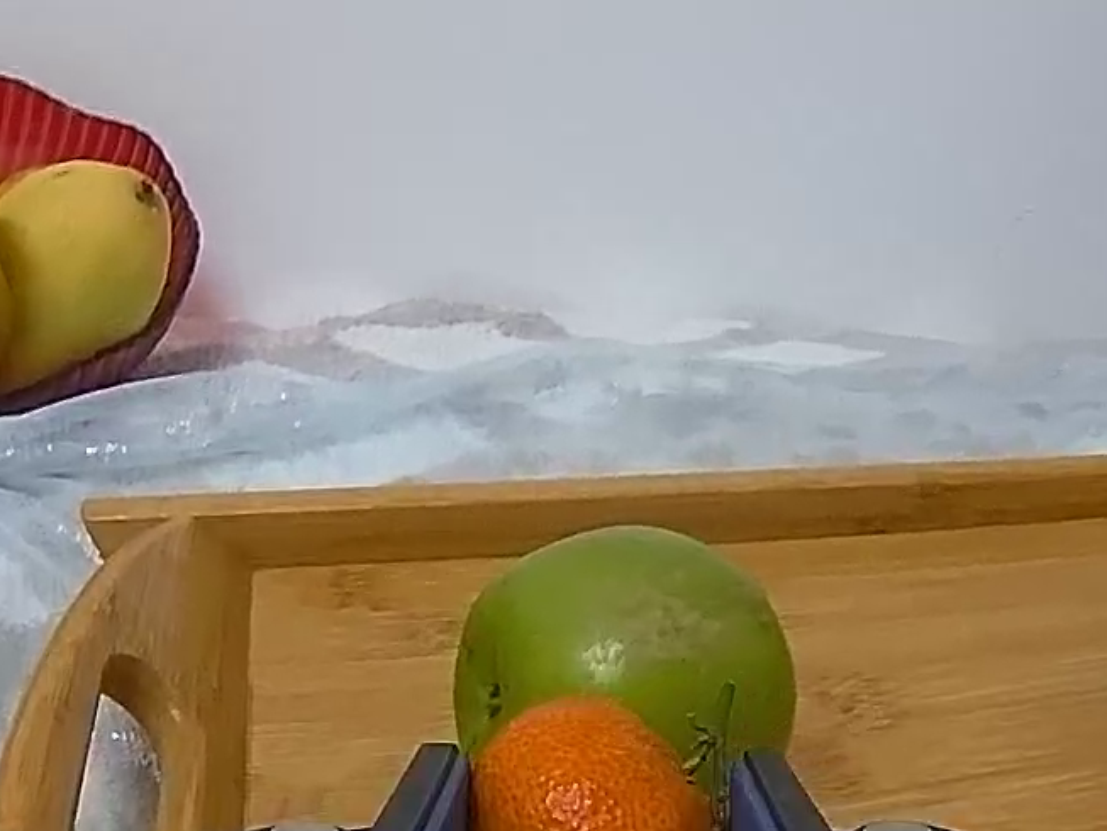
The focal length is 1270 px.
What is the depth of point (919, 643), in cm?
29.8
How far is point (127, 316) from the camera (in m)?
0.454
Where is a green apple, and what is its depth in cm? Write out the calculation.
Pixel: (638, 614)
Endpoints: (464, 626), (794, 675)
Size in the image = sqrt((794 - 464)**2 + (675 - 626)**2) = 334 px
Real size ~ 5.7 cm
Depth = focal length * real size / size in the image = 1270 * 5.7 / 334 = 21.7 cm
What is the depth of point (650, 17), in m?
0.626
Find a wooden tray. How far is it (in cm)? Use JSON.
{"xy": [997, 630], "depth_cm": 30.5}
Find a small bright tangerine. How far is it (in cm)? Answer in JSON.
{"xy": [592, 828], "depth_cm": 14.6}
